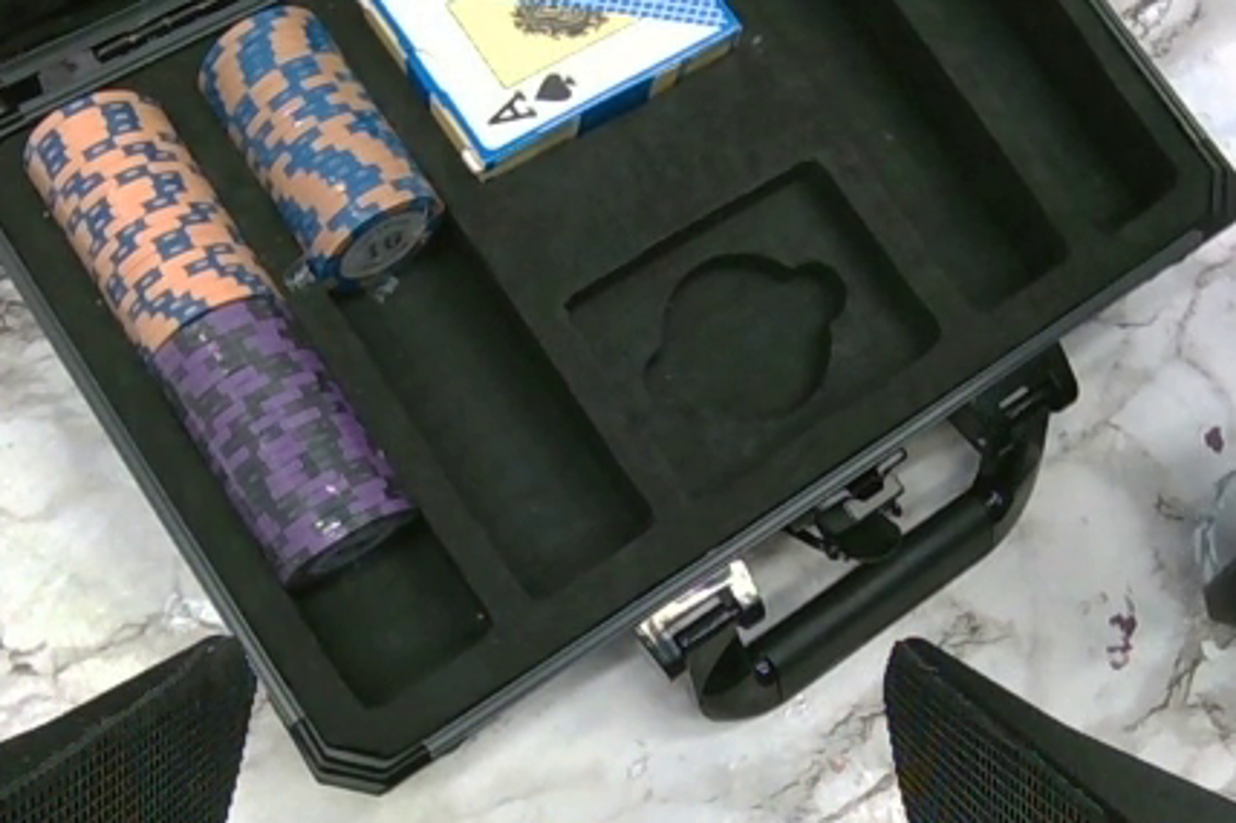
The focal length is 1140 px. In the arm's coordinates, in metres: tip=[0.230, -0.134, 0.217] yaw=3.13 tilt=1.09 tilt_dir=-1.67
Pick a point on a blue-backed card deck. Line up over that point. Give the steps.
Blue-backed card deck: pixel (570, 10)
Spot straight below the gripper: (496, 715)
Error right in the image ~ 0.016 m
Error up in the image ~ 0.198 m
Image right, in the arm's axes = (cos(yaw), sin(yaw)) = (cos(3.13), sin(3.13)) = (-1.000, 0.012)
Image up, in the arm's axes = (-sin(yaw), cos(yaw)) = (-0.012, -1.000)
Move = error right * image right + error up * image up = 0.016 * (-1.000, 0.012) + 0.198 * (-0.012, -1.000) = (-0.018, -0.198) m
Goal = tip + move = (0.230, -0.134) + (-0.018, -0.198) = (0.212, -0.332) m
Distance to move = sqrt((-0.018)**2 + (-0.198)**2) = 0.199 m
Already lined up (within 0.02 m)? 0.199 >= 0.02, so no
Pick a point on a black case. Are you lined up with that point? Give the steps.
Black case: pixel (659, 347)
Spot straight below the gripper: (496, 715)
Error right in the image ~ 0.046 m
Error up in the image ~ 0.108 m
Image right, in the arm's axes = (cos(yaw), sin(yaw)) = (cos(3.13), sin(3.13)) = (-1.000, 0.012)
Image up, in the arm's axes = (-sin(yaw), cos(yaw)) = (-0.012, -1.000)
Move = error right * image right + error up * image up = 0.046 * (-1.000, 0.012) + 0.108 * (-0.012, -1.000) = (-0.047, -0.107) m
Goal = tip + move = (0.230, -0.134) + (-0.047, -0.107) = (0.183, -0.241) m
Distance to move = sqrt((-0.047)**2 + (-0.107)**2) = 0.117 m
Lined up (within 0.02 m)? 0.117 >= 0.02, so no
